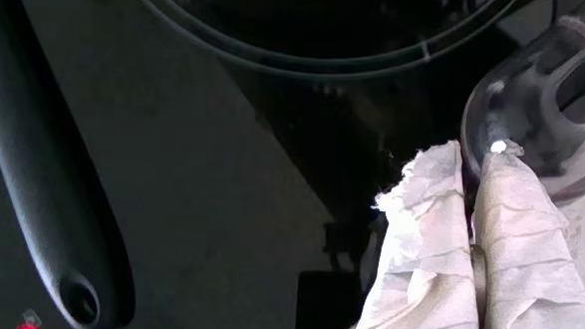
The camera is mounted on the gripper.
1. Tell me whether pixel (573, 111) is closer to the camera than pixel (241, 160).
Yes.
2. Give the 3D distance separating pixel (387, 165) and pixel (573, 111).
11.1 centimetres.
3. What is the depth value of pixel (387, 165)?
24.3 centimetres.
